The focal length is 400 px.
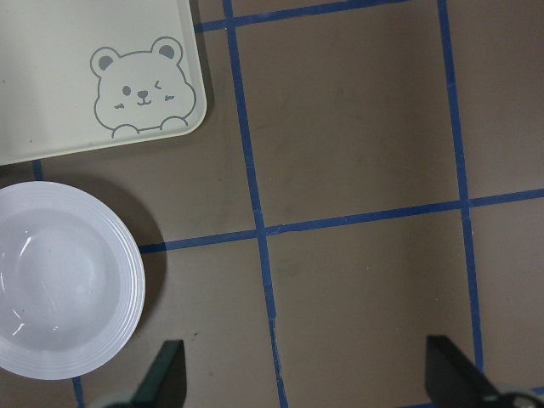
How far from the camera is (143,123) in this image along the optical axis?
45.0 centimetres

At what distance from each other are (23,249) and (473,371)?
19.15 inches

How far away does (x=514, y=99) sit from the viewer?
17.56 inches

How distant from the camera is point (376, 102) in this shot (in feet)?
1.469

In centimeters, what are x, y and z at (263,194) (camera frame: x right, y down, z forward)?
(-1.2, -1.1, 45.9)

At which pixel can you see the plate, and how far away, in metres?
(64, 280), 0.464 metres

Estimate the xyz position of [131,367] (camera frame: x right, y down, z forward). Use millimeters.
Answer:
(-173, 199, 481)

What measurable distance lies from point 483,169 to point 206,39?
0.348 meters

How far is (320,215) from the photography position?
0.460m

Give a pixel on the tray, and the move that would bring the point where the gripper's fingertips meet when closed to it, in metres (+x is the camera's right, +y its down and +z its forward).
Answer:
(93, 76), offset (-0.215, -0.201, 0.285)

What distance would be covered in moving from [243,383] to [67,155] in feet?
1.119

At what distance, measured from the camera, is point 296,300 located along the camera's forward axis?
0.470 m

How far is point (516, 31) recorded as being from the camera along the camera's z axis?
1.440 ft

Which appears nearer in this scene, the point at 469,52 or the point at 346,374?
the point at 469,52

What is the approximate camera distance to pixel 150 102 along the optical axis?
44.7 cm

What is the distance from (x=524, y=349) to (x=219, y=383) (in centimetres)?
37.0

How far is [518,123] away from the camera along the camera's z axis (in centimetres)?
44.8
